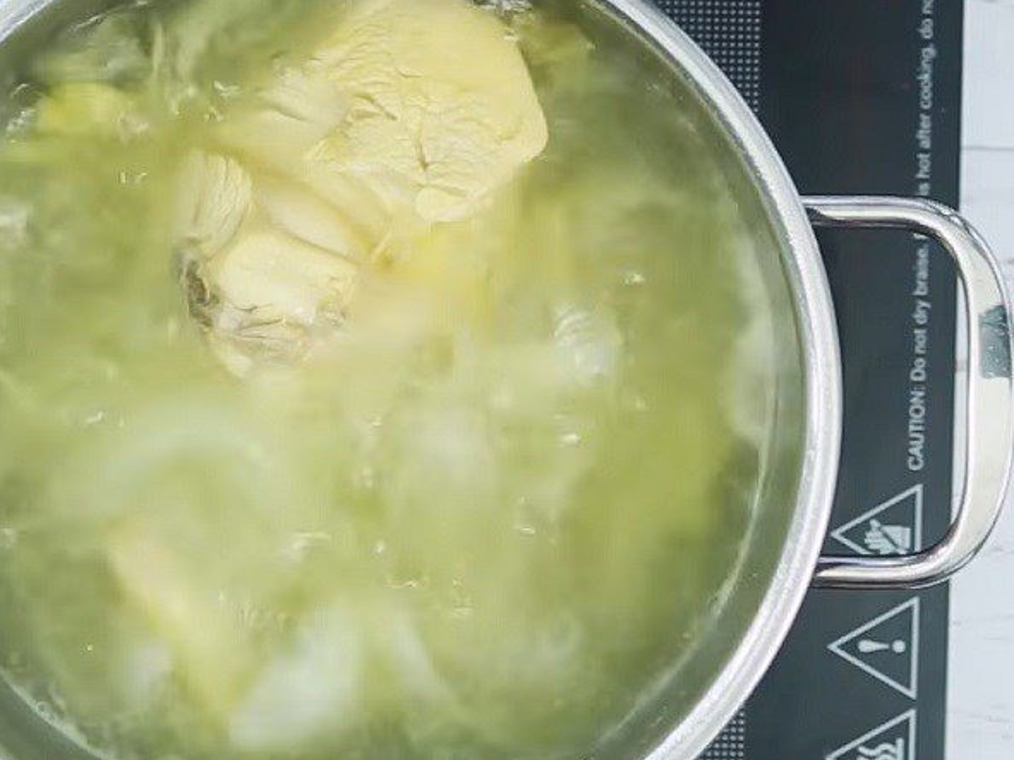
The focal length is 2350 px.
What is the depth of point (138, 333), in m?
0.577
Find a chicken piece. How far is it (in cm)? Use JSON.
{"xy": [349, 167], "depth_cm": 56.8}
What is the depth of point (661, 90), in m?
0.570
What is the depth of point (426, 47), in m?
0.560
